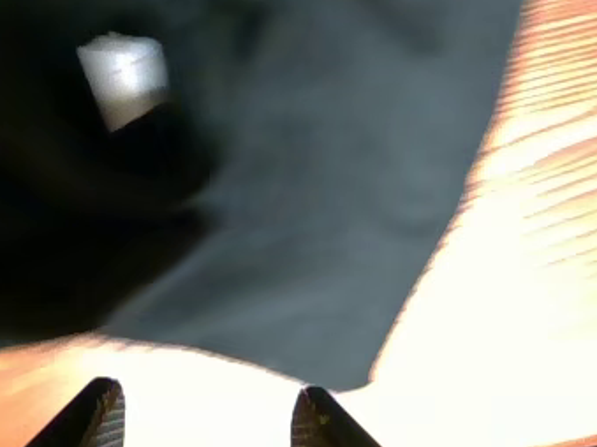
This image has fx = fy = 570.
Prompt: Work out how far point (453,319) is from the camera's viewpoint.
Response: 27 centimetres

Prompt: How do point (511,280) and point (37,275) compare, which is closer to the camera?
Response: Point (37,275)

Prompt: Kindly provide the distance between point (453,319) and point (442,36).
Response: 13 centimetres

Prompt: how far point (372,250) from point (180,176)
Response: 8 centimetres

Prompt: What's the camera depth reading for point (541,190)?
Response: 24 centimetres

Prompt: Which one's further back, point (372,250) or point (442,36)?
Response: Point (372,250)

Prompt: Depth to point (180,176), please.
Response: 20 centimetres

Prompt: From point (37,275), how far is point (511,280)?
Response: 19 centimetres

